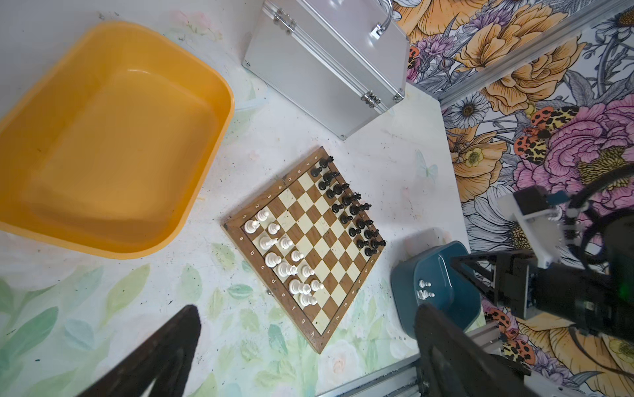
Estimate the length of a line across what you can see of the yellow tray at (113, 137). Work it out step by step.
True span ≈ 24.5 cm
Edge pixels: (60, 246), (154, 31)
Apparent span = √((154 − 60)² + (246 − 31)²) = 235 px
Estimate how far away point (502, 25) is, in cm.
61.0
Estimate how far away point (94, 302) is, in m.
0.240
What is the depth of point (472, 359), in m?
0.067
